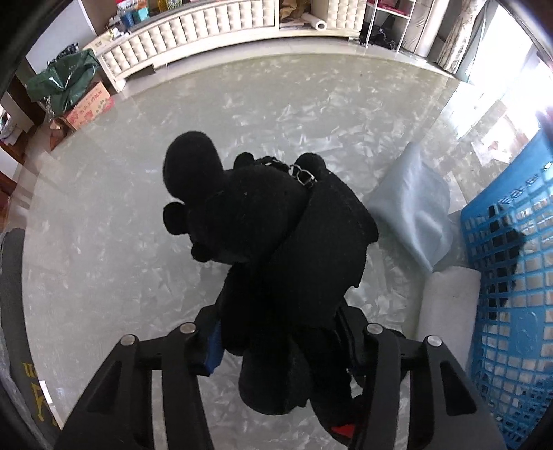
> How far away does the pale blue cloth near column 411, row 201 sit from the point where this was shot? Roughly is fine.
I'd estimate 135 mm.
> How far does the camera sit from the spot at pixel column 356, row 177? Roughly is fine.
That's 154 mm.
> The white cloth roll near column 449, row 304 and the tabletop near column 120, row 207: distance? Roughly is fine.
Looks like 290 mm.
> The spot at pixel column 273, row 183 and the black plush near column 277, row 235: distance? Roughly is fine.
About 22 mm, straight-line.
